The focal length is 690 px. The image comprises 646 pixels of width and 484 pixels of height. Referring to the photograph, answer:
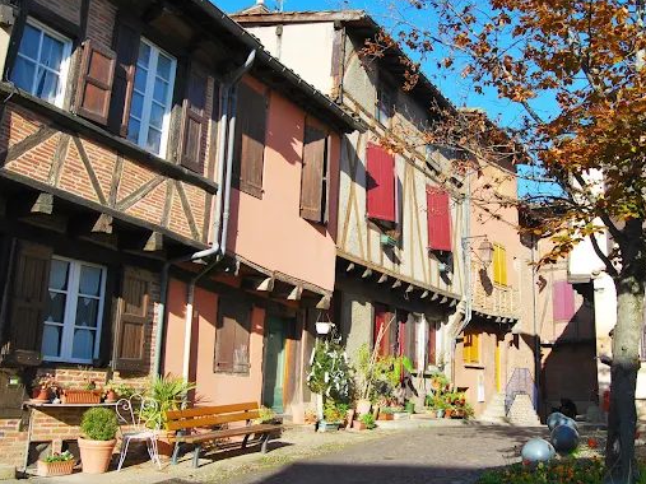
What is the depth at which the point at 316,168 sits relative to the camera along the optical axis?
12804 millimetres

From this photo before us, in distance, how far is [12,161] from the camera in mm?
7167

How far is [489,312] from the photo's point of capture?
20.4 metres

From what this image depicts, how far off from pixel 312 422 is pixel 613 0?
29.2 ft

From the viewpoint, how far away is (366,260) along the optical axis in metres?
14.6

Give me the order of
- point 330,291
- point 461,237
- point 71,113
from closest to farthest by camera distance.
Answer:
point 71,113 < point 330,291 < point 461,237

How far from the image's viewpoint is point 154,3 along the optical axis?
9.01 meters

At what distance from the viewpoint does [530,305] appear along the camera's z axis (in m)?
24.5

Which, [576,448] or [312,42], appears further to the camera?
[312,42]

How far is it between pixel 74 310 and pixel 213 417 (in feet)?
7.66

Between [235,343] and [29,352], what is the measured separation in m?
3.97

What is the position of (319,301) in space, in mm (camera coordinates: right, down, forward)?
(-69, 1106, 12866)

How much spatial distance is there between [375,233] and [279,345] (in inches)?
149

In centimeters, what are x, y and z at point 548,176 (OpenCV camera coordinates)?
(222, -65, 675)

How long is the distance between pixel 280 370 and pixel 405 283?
4.59m

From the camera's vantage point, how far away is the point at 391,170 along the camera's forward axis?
15.6 meters

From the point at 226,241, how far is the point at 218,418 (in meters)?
2.51

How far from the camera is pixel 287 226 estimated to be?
12.0m

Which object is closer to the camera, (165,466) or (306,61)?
(165,466)

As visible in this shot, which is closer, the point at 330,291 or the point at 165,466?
the point at 165,466

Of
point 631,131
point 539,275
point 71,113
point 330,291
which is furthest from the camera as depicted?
point 539,275

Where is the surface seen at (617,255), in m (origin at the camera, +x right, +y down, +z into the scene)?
(2.97, 0.14, 6.88)

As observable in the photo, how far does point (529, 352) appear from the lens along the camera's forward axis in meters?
23.8
